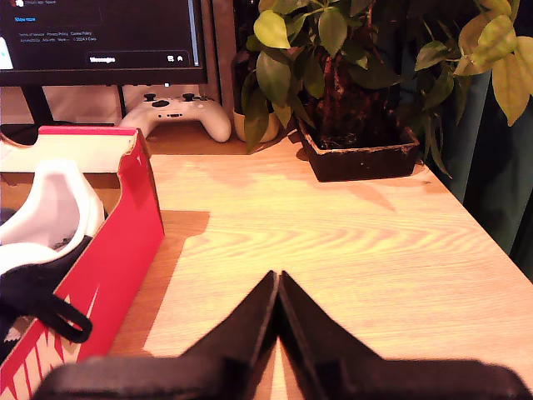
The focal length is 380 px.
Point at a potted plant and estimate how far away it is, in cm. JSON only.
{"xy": [341, 45], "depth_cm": 36.1}
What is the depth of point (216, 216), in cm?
40.0
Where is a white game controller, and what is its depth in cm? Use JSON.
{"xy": [152, 112], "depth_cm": 55.2}
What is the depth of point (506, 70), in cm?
34.8
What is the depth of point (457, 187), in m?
0.612
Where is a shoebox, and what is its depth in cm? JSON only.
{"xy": [102, 282], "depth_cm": 24.7}
